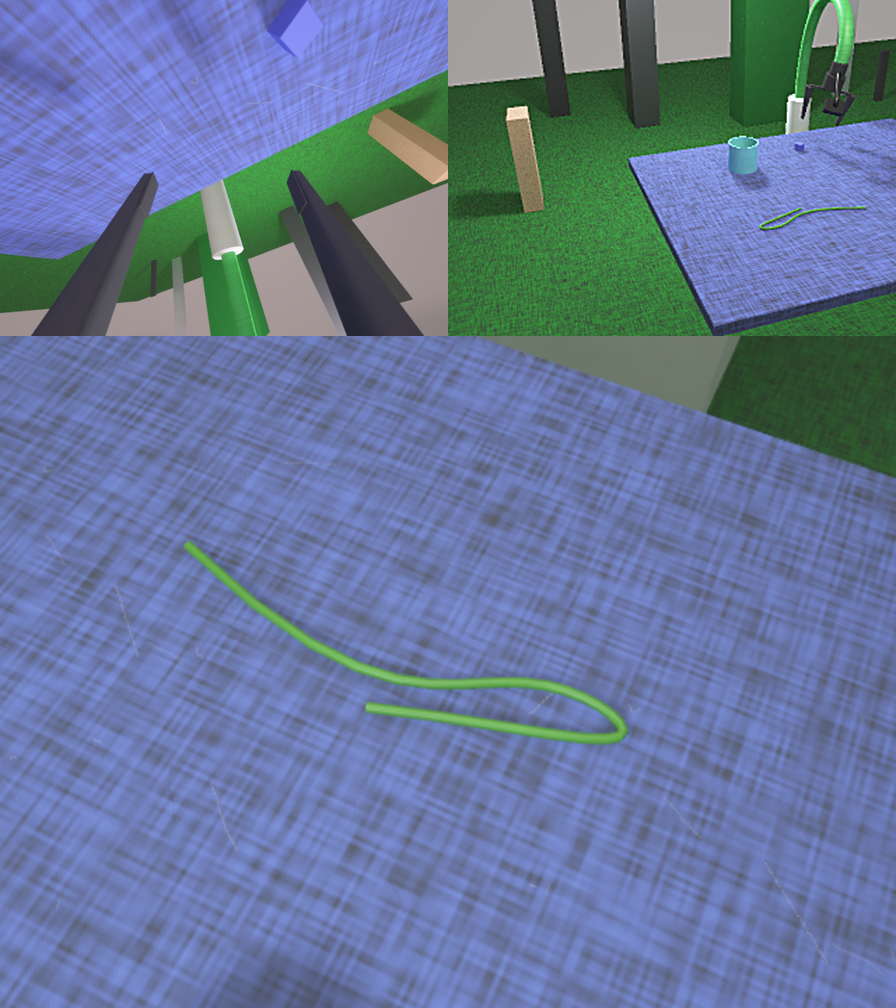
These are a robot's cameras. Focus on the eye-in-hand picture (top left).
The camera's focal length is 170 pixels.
the block at <295, 26> ↔ the surface at <197, 90> distance ... 8 cm.
the block at <295, 26> z-depth ... 11 cm.
the surface at <201, 183> camera depth ... 24 cm.
front-most of the surface at <197, 90>, the surface at <168, 56> ... The surface at <168, 56>.
